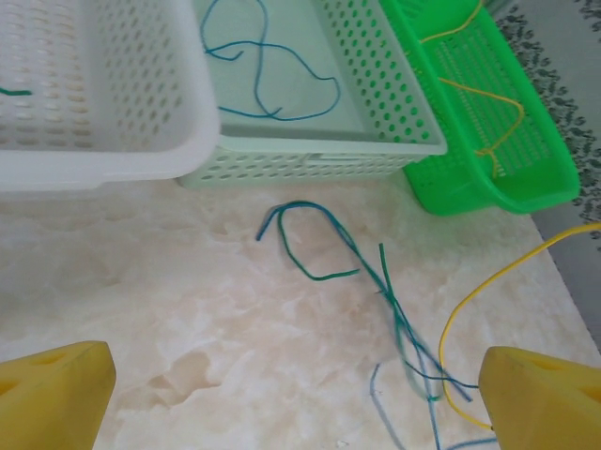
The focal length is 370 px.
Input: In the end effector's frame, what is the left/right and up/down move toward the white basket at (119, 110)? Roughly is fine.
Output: left 122 mm / up 34 mm
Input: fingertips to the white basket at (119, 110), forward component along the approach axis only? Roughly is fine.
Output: approx. 192 mm
